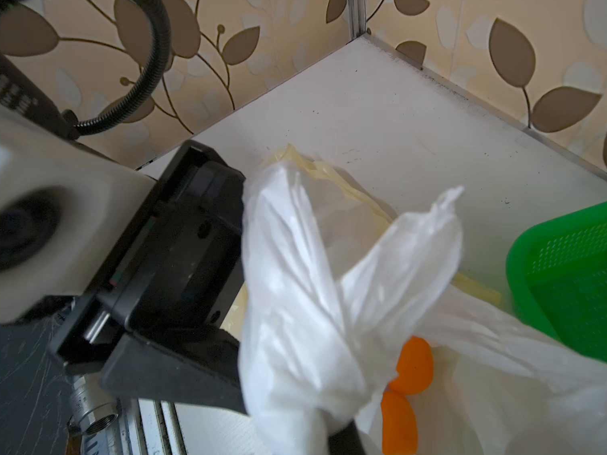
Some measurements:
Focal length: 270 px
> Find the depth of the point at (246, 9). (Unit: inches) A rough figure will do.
The camera is 24 inches from the point at (246, 9).
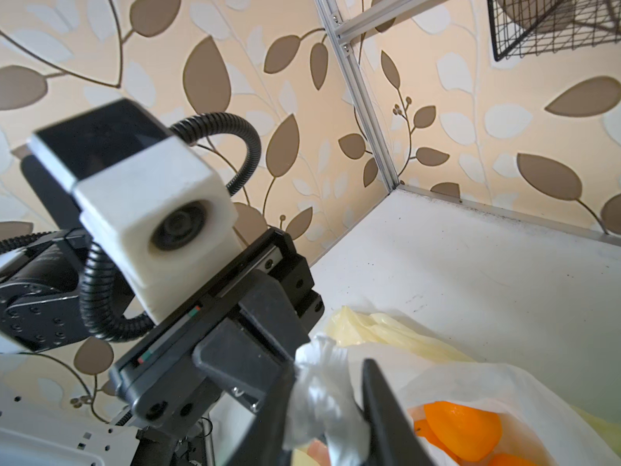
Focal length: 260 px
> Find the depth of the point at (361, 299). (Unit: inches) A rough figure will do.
The camera is 22 inches from the point at (361, 299).
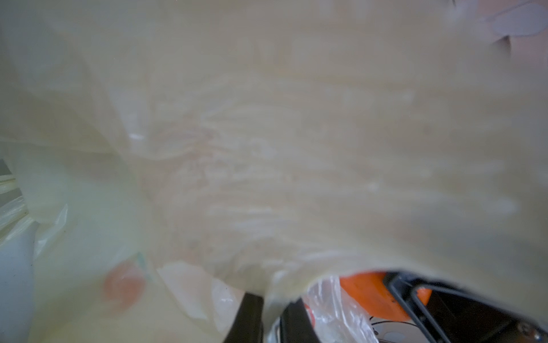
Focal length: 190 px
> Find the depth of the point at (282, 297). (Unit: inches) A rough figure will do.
The camera is 3 inches from the point at (282, 297).
